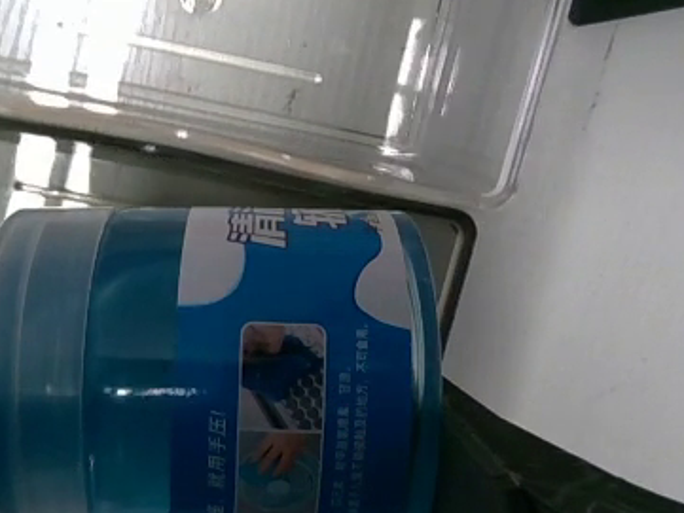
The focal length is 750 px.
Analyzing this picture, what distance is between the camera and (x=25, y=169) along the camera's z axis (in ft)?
0.711

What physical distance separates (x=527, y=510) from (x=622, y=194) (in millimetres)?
191

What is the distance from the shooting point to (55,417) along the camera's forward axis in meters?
0.102

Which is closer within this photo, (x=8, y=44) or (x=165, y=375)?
(x=165, y=375)

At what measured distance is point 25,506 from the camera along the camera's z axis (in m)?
0.105

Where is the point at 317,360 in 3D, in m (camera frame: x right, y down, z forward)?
(-0.004, 0.015, 0.110)

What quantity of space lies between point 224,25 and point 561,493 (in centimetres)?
17.5

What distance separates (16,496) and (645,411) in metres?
0.228

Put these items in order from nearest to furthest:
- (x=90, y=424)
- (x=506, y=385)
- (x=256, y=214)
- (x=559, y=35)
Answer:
(x=90, y=424), (x=256, y=214), (x=559, y=35), (x=506, y=385)

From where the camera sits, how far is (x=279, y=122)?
228 millimetres

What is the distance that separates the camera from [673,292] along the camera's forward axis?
26.4 centimetres

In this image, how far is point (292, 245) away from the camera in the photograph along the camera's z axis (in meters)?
0.120

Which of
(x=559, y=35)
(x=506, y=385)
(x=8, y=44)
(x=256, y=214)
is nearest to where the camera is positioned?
(x=256, y=214)

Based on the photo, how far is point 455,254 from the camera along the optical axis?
17.9 cm

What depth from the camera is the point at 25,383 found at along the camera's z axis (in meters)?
0.102

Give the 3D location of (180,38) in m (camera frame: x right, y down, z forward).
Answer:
(-0.048, -0.064, 0.218)

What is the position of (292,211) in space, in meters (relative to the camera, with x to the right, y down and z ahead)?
(-0.009, -0.008, 0.131)

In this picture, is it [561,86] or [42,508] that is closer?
[42,508]

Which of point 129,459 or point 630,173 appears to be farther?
point 630,173

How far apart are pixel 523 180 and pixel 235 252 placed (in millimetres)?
151

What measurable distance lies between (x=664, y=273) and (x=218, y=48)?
163 millimetres

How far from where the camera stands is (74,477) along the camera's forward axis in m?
0.104

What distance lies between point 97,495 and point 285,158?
141 millimetres
